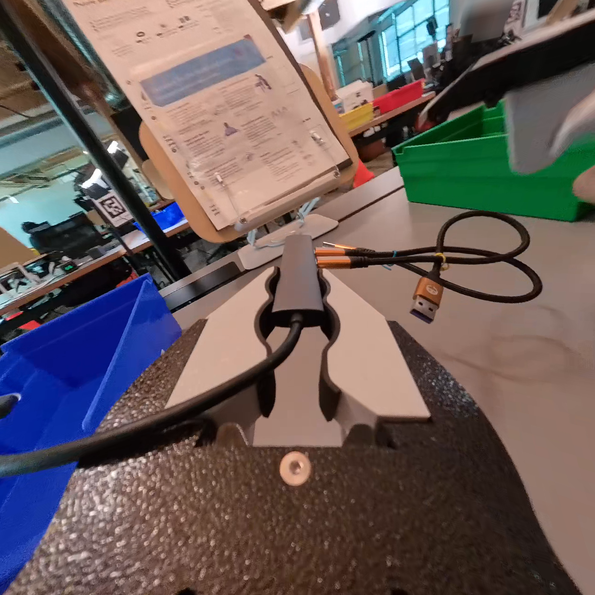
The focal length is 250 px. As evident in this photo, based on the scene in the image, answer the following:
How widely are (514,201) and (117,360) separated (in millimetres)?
470

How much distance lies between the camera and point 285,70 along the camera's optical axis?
0.455 metres

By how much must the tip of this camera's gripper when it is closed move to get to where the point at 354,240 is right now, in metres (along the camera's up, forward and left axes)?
(0.088, 0.295, -0.103)

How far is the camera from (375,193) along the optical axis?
61.7 centimetres

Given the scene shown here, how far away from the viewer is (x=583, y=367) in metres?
0.166

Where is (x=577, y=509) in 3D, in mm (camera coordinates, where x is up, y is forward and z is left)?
(-102, 120, -135)

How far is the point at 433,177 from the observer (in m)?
0.410

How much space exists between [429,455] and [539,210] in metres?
0.388

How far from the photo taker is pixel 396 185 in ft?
1.998

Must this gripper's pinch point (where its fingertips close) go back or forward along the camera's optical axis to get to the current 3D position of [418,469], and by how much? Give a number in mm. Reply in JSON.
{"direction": "back", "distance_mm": 103}

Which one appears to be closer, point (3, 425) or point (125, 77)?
point (3, 425)

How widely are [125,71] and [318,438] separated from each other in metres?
0.592

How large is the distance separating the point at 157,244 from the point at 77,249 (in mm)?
2234

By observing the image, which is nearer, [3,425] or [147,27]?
[3,425]

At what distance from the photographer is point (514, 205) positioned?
0.324 metres

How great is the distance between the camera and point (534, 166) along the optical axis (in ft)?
0.446

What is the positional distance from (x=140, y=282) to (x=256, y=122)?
1.097 feet

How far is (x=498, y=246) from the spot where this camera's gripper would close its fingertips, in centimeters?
28.0

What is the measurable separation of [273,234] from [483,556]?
2.068ft

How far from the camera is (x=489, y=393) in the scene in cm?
17.4

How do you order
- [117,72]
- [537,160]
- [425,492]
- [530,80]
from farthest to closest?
[117,72] → [537,160] → [530,80] → [425,492]

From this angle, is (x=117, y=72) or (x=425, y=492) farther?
(x=117, y=72)

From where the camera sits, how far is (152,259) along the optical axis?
91.83 inches

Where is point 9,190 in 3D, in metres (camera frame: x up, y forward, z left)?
(2.104, 4.905, 5.660)

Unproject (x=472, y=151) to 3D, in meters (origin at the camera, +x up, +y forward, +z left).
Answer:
(0.192, 0.328, -0.230)

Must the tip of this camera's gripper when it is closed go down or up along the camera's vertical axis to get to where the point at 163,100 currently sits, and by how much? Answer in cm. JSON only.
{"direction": "up", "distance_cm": 30.7}

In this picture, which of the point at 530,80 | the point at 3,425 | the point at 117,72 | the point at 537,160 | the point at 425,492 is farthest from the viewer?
the point at 117,72
